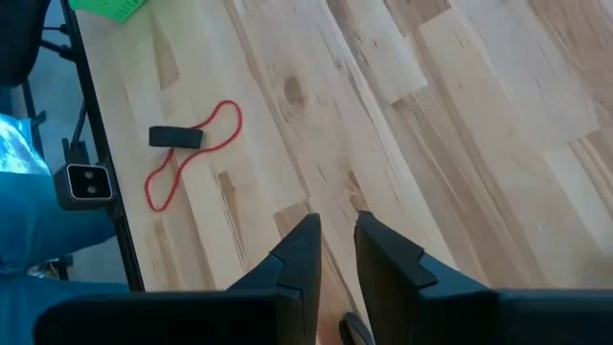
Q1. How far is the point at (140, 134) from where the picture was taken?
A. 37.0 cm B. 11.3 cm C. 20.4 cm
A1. A. 37.0 cm

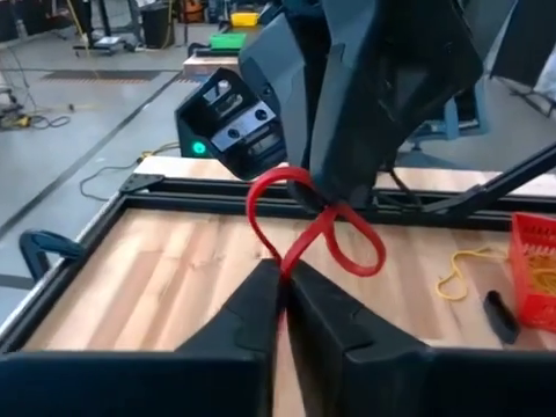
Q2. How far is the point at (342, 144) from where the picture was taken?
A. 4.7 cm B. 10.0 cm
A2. B. 10.0 cm

